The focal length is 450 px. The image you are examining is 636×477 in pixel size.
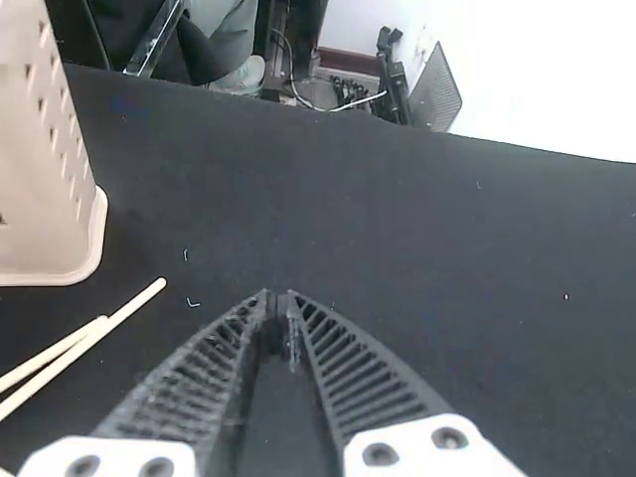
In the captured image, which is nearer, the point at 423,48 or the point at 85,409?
the point at 85,409

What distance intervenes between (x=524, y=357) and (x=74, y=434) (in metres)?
0.253

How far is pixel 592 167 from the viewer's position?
0.405 metres

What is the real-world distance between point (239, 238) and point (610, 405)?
0.251 metres

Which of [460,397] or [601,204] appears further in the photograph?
[601,204]

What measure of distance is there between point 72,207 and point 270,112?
181 mm

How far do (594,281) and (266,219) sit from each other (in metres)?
0.241

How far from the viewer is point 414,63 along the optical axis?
1.465 m

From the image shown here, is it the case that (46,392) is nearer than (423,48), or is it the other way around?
(46,392)

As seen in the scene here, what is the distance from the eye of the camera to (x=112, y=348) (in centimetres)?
23.3

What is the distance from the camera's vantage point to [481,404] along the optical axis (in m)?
0.259

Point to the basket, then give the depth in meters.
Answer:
(45, 170), 0.200 meters

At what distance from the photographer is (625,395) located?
0.927 feet

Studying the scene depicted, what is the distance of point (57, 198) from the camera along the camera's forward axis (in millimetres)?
215

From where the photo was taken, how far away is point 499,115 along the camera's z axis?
1006 mm

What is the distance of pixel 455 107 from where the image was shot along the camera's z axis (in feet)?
3.916

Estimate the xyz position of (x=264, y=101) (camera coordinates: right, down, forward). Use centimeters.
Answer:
(-4.0, -10.9, 37.1)

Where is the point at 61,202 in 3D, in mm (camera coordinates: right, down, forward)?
(-122, -16, 220)
